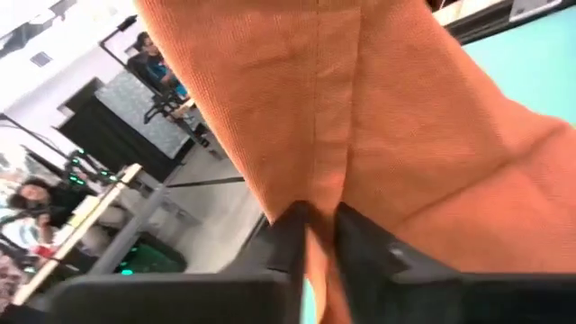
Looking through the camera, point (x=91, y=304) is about 0.04 m away.
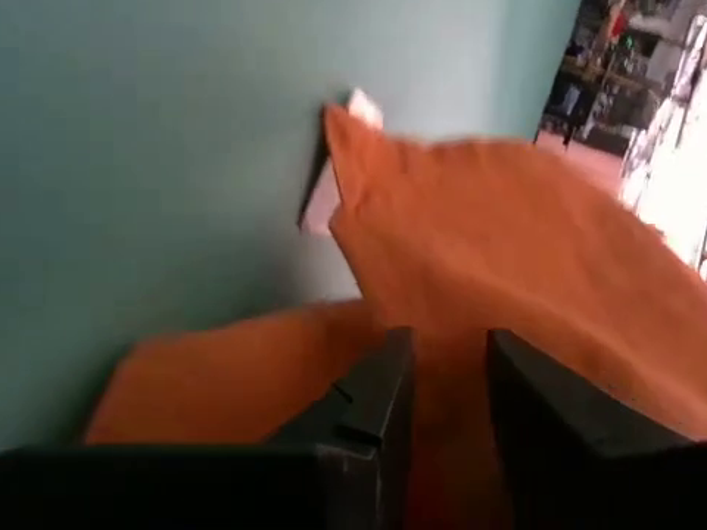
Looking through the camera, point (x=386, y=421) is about 0.07 m away.
